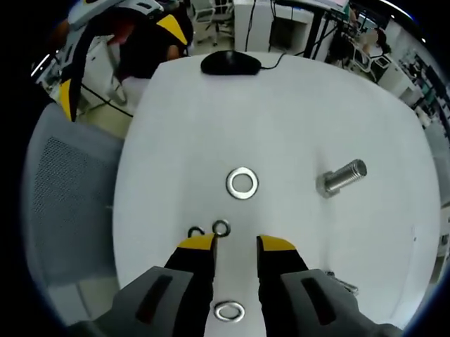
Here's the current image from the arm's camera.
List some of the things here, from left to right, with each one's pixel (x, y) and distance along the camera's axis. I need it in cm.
1. black computer mouse: [221, 62]; 20.6 cm
2. small metal ring: [240, 195]; 15.4 cm
3. silver metal bolt: [329, 184]; 13.5 cm

